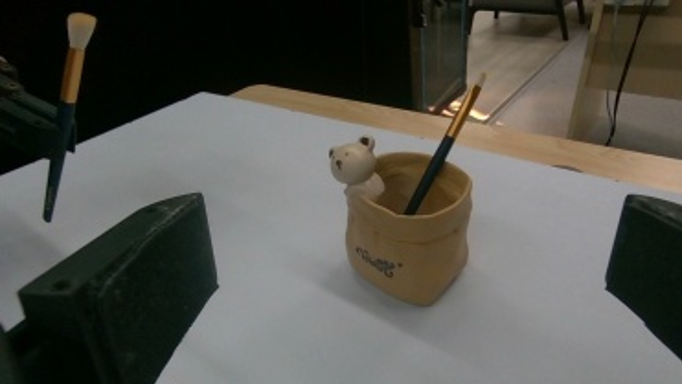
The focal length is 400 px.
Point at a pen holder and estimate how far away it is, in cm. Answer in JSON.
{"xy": [407, 250], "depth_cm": 23.4}
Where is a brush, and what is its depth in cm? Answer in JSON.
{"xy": [81, 22], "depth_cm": 20.1}
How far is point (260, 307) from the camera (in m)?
0.276
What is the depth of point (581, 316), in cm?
24.9
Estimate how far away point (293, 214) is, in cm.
35.9
